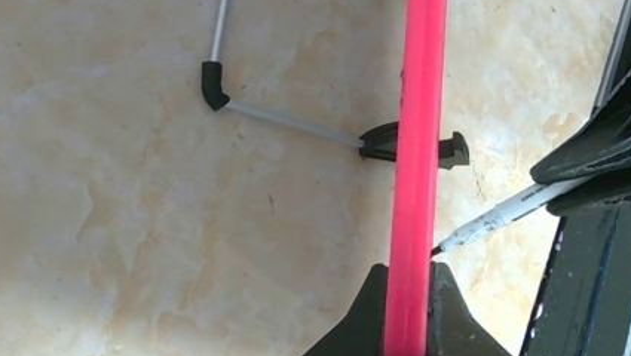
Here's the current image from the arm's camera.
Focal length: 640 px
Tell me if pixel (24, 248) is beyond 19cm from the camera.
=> yes
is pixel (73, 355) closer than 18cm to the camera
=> no
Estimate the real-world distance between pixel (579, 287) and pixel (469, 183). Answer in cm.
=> approximately 14.6cm
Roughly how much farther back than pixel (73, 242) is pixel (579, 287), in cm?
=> approximately 19.6cm
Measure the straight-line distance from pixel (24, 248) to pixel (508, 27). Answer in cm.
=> approximately 38.2cm
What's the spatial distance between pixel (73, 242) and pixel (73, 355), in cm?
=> approximately 5.0cm
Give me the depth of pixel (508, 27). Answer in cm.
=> approximately 50.6cm
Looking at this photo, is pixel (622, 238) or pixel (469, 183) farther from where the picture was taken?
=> pixel (622, 238)
